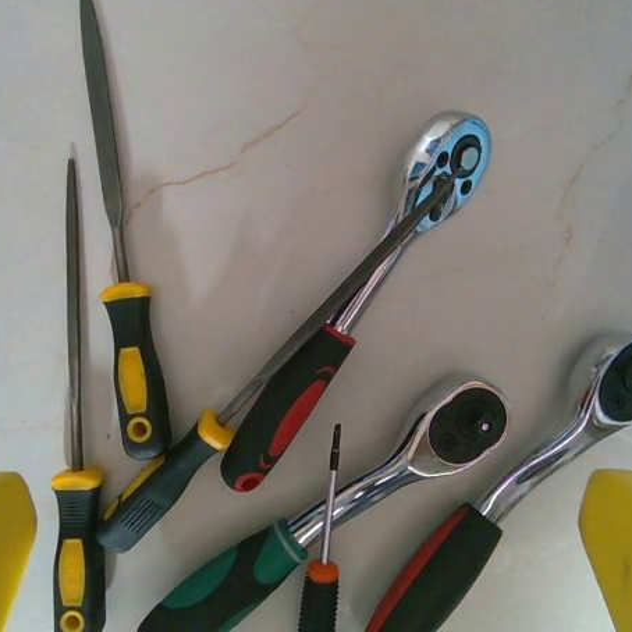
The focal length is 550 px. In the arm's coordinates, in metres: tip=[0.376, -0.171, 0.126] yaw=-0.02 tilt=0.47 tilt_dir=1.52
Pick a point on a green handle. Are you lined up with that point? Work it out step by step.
Green handle: at (224, 581)
Spot straight below the gripper: (301, 407)
Gap right in the image ≈ -0.027 m
Gap up in the image ≈ -0.060 m
Image right, in the arm's axes = (cos(yaw), sin(yaw)) = (cos(-0.02), sin(-0.02)) = (1.000, -0.020)
Image up, in the arm's axes = (-sin(yaw), cos(yaw)) = (0.020, 1.000)
Move = gap right * image right + gap up * image up = -0.027 * (1.000, -0.020) + (-0.060) * (0.020, 1.000) = (-0.028, -0.059) m
Target = tip + move = (0.376, -0.171) + (-0.028, -0.059) = (0.348, -0.230) m
Distance to move = sqrt((-0.028)^2 + (-0.059)^2) = 0.065 m
Lined up (within 0.02 m)? 0.065 >= 0.02, so no
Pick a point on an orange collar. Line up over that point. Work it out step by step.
Orange collar: at (323, 572)
Spot straight below the gripper: (301, 407)
Gap right in the image ≈ 0.007 m
Gap up in the image ≈ -0.058 m
Image right, in the arm's axes = (cos(yaw), sin(yaw)) = (cos(-0.02), sin(-0.02)) = (1.000, -0.020)
Image up, in the arm's axes = (-sin(yaw), cos(yaw)) = (0.020, 1.000)
Move = gap right * image right + gap up * image up = 0.007 * (1.000, -0.020) + (-0.058) * (0.020, 1.000) = (0.006, -0.058) m
Target = tip + move = (0.376, -0.171) + (0.006, -0.058) = (0.382, -0.229) m
Distance to move = sqrt(0.006^2 + (-0.058)^2) = 0.058 m
Lined up before moving (within 0.02 m)? 0.058 >= 0.02, so no
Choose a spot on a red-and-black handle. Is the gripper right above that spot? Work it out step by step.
Red-and-black handle: at (625, 375)
Spot straight below the gripper: (301, 407)
Gap right in the image ≈ 0.109 m
Gap up in the image ≈ 0.009 m
Image right, in the arm's axes = (cos(yaw), sin(yaw)) = (cos(-0.02), sin(-0.02)) = (1.000, -0.020)
Image up, in the arm's axes = (-sin(yaw), cos(yaw)) = (0.020, 1.000)
Move = gap right * image right + gap up * image up = 0.109 * (1.000, -0.020) + 0.009 * (0.020, 1.000) = (0.109, 0.007) m
Target = tip + move = (0.376, -0.171) + (0.109, 0.007) = (0.485, -0.164) m
Distance to move = sqrt(0.109^2 + 0.007^2) = 0.109 m
Lined up (within 0.02 m)? 0.109 >= 0.02, so no
